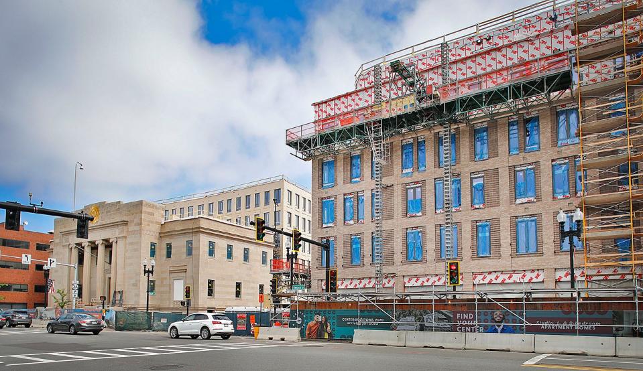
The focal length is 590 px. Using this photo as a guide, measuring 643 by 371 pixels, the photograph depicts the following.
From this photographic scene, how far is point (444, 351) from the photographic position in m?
24.4

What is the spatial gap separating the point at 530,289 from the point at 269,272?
49254mm

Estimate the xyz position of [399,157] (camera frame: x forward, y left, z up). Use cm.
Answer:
(4525, -592, 217)

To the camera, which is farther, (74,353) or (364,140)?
(364,140)

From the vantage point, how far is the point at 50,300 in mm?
76688

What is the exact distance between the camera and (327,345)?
27484 mm

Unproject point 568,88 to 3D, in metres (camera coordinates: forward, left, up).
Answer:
(37.19, -15.44, 6.10)

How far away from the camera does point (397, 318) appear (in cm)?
3114

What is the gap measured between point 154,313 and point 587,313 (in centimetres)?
3458

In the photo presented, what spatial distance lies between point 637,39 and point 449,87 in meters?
12.1

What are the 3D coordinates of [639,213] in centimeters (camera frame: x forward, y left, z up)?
(3369, -1805, -158)

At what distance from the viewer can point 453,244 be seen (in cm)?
4088

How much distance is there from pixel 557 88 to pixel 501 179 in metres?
6.72

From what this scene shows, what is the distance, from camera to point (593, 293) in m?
33.2

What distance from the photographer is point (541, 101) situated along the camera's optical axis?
3866 centimetres

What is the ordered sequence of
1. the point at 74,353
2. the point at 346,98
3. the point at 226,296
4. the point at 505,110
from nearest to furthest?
the point at 74,353
the point at 505,110
the point at 346,98
the point at 226,296

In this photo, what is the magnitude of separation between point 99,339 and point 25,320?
79.4 ft

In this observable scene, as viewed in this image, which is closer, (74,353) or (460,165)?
(74,353)

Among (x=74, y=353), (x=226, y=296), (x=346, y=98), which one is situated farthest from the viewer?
(x=226, y=296)

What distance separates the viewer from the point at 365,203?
152 feet

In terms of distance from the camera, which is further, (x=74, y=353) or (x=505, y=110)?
(x=505, y=110)

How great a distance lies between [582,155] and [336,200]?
20.1 metres

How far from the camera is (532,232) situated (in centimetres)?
3769
